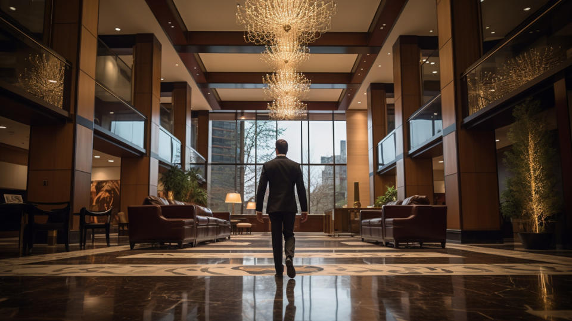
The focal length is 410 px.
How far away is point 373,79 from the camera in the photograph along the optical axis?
16219 millimetres

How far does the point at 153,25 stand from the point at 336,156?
40.4 feet

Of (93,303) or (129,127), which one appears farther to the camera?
(129,127)

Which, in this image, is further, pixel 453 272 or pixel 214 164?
pixel 214 164

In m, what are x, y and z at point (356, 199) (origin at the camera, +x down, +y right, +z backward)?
(1.25, 2.25, -13.30)

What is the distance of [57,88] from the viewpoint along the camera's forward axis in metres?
7.70

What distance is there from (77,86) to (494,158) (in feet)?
27.8

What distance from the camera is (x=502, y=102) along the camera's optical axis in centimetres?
714

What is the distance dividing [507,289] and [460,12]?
768 centimetres

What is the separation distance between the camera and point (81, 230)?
7371 mm

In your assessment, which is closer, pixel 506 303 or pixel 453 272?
pixel 506 303

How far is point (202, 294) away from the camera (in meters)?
2.56

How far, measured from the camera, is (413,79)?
12852 mm

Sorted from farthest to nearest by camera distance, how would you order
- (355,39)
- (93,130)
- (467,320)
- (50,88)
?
(355,39) > (93,130) > (50,88) > (467,320)

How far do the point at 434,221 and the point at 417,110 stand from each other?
514 centimetres

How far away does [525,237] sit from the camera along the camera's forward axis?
676cm

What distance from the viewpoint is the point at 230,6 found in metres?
11.4

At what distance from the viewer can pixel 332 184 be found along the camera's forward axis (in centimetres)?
2136

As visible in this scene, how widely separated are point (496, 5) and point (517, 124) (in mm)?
3719

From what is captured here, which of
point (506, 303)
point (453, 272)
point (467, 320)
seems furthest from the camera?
point (453, 272)

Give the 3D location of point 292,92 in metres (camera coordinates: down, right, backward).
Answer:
(-2.06, 0.19, -12.48)

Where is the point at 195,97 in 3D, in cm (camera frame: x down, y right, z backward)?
(-280, -405, -1844)

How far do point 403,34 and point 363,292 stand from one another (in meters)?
11.5
